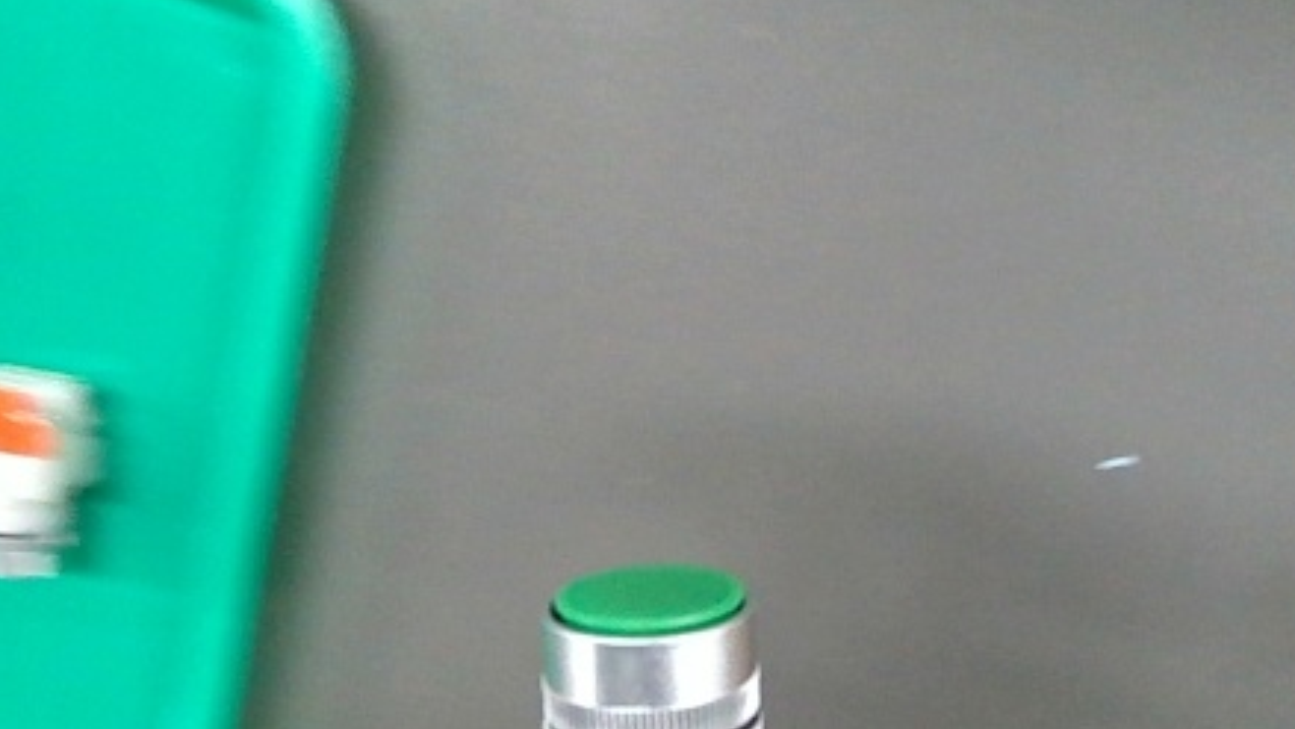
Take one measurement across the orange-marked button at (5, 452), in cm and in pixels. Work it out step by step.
Actual size ≈ 6.6 cm
Edges: (5, 370), (5, 577)
Apparent size = 577 − 370 = 207 px
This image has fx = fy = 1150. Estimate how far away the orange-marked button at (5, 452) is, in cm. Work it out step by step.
Distance from the camera = focal length × actual size / apparent size = 1150 × 6.6 / 207 = 36.7 cm
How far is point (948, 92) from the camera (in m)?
0.342
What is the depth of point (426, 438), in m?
0.374
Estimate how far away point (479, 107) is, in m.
0.342
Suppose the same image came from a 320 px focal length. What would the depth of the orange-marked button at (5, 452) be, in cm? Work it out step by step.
Distance from the camera = focal length × actual size / apparent size = 320 × 6.6 / 207 = 10.2 cm
